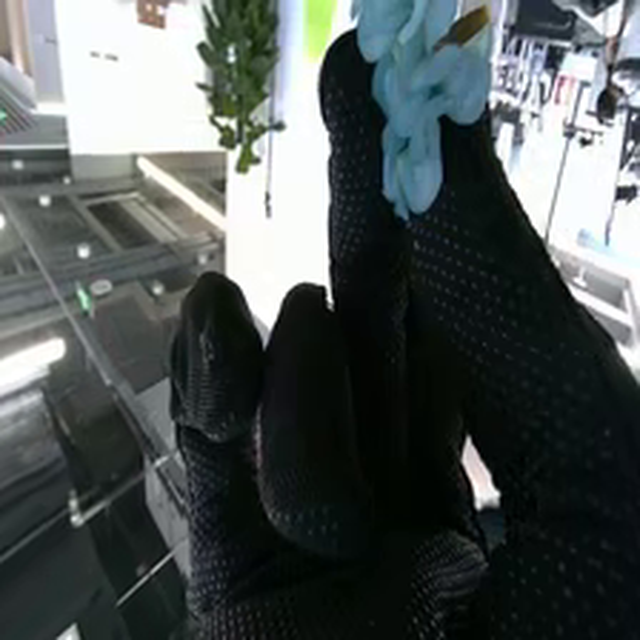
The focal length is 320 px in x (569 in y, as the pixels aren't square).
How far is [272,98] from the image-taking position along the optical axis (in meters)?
2.58

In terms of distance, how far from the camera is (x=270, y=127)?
8.710ft

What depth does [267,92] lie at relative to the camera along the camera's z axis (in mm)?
2607

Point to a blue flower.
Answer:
(415, 107)
